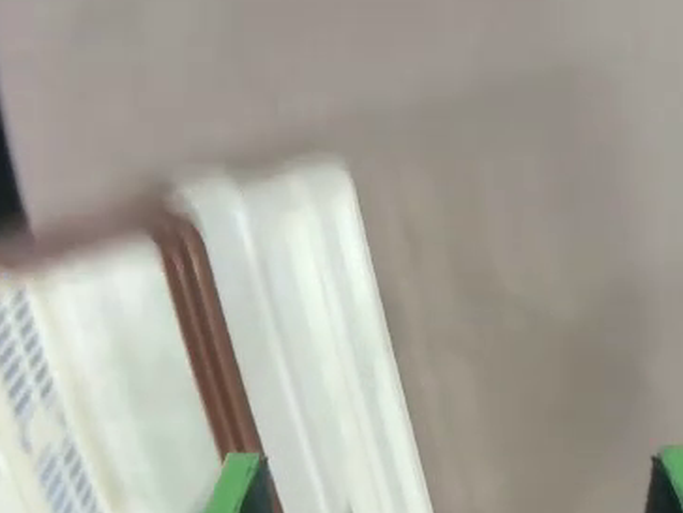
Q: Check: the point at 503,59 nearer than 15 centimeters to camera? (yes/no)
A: No.
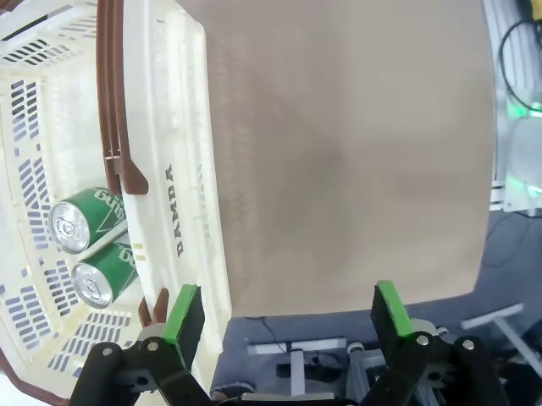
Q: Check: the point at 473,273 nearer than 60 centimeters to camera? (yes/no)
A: Yes.
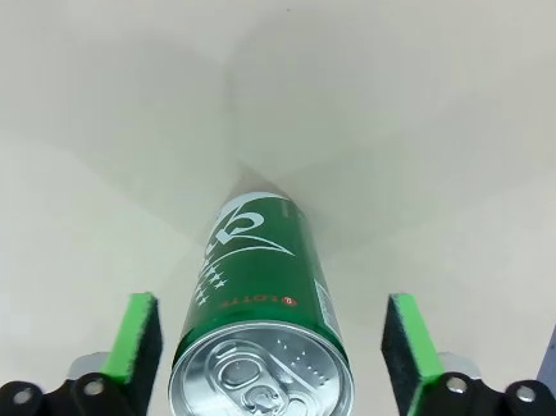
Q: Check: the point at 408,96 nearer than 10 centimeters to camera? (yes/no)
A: No.
